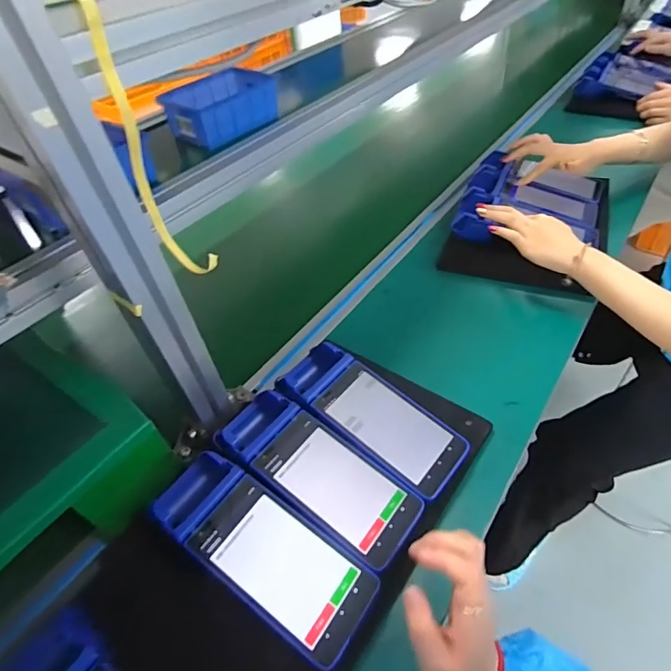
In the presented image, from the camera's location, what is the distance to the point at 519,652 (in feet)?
1.161

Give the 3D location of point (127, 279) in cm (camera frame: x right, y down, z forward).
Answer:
(-16.0, -4.4, 36.5)

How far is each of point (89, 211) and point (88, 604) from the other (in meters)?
0.348

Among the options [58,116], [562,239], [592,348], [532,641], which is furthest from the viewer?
[592,348]

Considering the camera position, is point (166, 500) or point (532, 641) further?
point (166, 500)

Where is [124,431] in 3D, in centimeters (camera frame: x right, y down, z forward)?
(-19.5, 8.9, 44.3)

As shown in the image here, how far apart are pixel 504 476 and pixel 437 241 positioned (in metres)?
0.433

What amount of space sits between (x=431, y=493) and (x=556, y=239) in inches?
15.29

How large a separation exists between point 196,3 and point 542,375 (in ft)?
1.730

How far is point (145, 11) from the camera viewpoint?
1.117 ft

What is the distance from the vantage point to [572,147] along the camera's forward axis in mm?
750

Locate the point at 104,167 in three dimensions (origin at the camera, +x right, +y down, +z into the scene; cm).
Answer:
(-15.6, -11.5, 31.8)

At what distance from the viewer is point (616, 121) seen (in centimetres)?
108.5

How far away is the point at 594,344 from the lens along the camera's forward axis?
1.021 metres

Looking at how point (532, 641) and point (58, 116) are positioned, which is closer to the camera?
point (58, 116)

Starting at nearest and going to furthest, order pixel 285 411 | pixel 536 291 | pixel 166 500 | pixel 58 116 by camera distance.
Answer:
pixel 58 116
pixel 166 500
pixel 285 411
pixel 536 291

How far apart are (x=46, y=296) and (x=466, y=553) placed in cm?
44.3

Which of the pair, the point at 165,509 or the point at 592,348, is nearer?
the point at 165,509

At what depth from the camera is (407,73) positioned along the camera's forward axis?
811mm

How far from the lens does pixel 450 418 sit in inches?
20.36

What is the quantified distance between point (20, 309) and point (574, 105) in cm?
127.3

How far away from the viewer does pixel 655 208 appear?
1806mm

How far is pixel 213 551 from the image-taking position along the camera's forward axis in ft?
1.341
